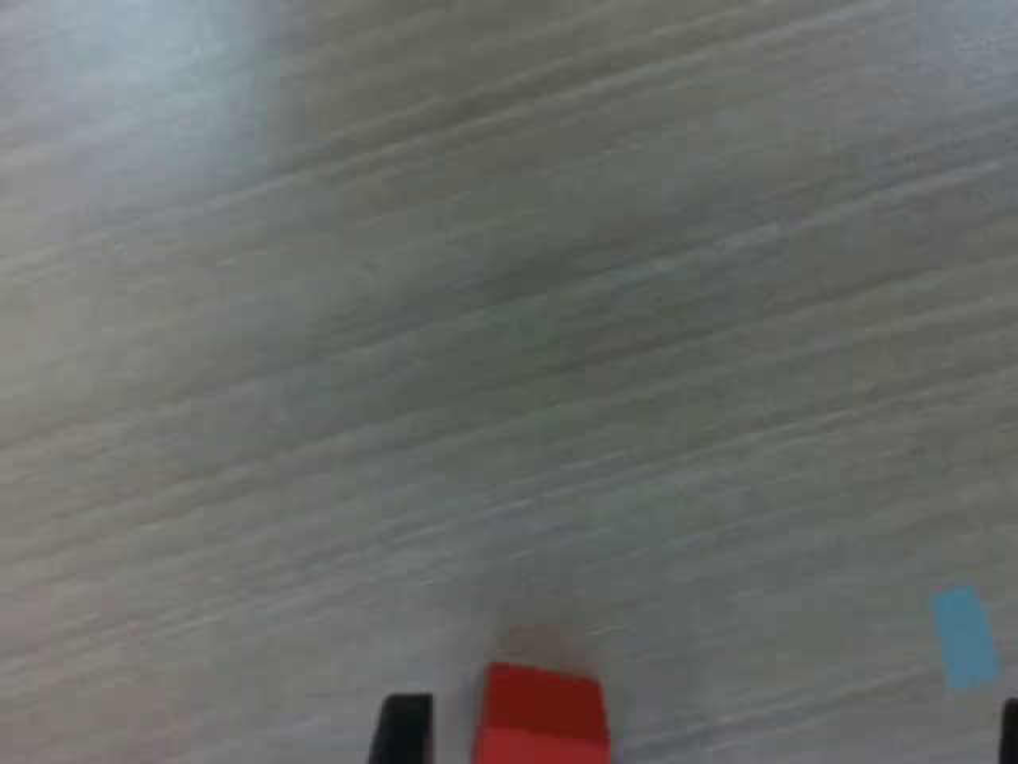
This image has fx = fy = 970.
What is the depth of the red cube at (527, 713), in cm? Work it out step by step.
Actual size ≈ 2.7 cm
Opposite edges: (482, 713), (605, 713)
Size in the image = 605 - 482 = 123 px
Distance = focal length × actual size / size in the image = 970 × 2.7 / 123 = 21.3 cm
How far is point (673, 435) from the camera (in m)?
0.205
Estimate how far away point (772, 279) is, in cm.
19.8
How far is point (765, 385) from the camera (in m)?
0.203
